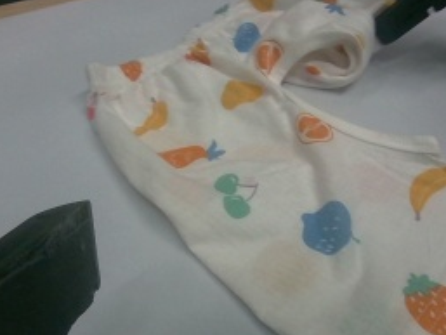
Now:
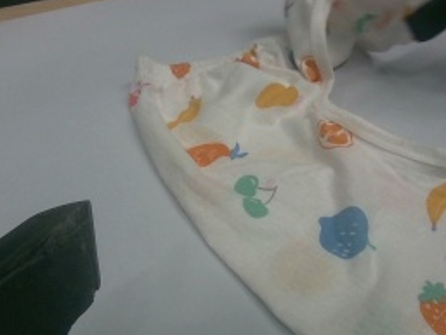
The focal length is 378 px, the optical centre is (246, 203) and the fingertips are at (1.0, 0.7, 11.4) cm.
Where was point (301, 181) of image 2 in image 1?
[281, 178]
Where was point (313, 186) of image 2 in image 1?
[294, 183]
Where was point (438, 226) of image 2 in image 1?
[422, 215]
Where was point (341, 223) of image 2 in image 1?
[323, 218]
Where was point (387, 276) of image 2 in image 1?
[372, 270]
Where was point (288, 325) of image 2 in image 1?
[273, 327]
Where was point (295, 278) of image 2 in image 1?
[279, 278]
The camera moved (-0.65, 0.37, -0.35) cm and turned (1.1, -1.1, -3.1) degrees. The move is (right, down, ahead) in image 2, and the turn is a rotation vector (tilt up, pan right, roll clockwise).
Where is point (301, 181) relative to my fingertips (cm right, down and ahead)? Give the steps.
Same point in image 1: (281, 178)
Lens distortion: small, but there's too little parallax to triangulate reliably
Estimated depth ~ 21.9 cm
Right of the camera = (x - centre x) * depth / focal length = (301 - 246) * 21.9 / 378 = 3.2 cm
Down from the camera = (y - centre y) * depth / focal length = (181 - 203) * 21.9 / 378 = -1.3 cm
From the fingertips = (right, down, depth) - fingertips = (3.2, -1.3, 21.9) - (1.0, 0.7, 11.4) = (2.2, -2.0, 10.5) cm
Between the fingers? no
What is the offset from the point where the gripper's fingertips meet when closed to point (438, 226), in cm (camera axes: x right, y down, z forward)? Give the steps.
Same point in image 1: (422, 215)
Lens distortion: small
Without the rotation = (422, 215) rotated by (-1.1, 1.1, 3.1) degrees = (430, 232)
Parallax in x = 430 - 438 = -8 px, too small to triangulate
Estimated depth ~ 20.2 cm
Right of the camera = (x - centre x) * depth / focal length = (438 - 246) * 20.2 / 378 = 10.3 cm
Down from the camera = (y - centre y) * depth / focal length = (226 - 203) * 20.2 / 378 = 1.2 cm
From the fingertips = (right, down, depth) - fingertips = (10.3, 1.2, 20.2) - (1.0, 0.7, 11.4) = (9.3, 0.5, 8.8) cm
Between the fingers? no
